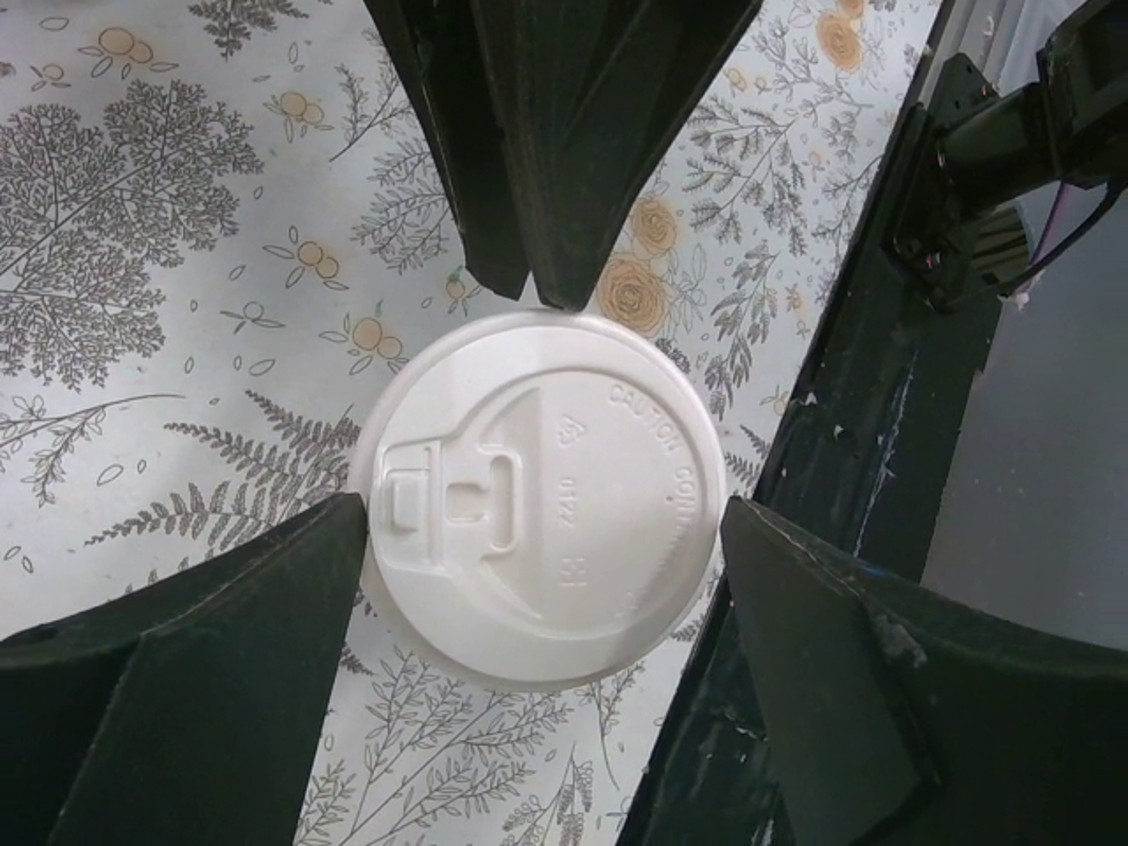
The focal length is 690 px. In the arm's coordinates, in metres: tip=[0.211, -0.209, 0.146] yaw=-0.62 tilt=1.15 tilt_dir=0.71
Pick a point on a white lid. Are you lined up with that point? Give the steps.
White lid: pixel (538, 471)
Spot straight below the gripper: (542, 513)
Offset right in the image ≈ -0.001 m
Offset up in the image ≈ 0.009 m
Image right, in the arm's axes = (cos(yaw), sin(yaw)) = (cos(-0.62), sin(-0.62)) = (0.814, -0.581)
Image up, in the arm's axes = (-sin(yaw), cos(yaw)) = (0.581, 0.814)
Move = offset right × image right + offset up × image up = -0.001 × (0.814, -0.581) + 0.009 × (0.581, 0.814) = (0.004, 0.008) m
Target = tip + move = (0.211, -0.209) + (0.004, 0.008) = (0.215, -0.201) m
Length of the move = √(0.004² + 0.008²) = 0.009 m
Lined up (within 0.02 m)? 0.009 < 0.02, so yes
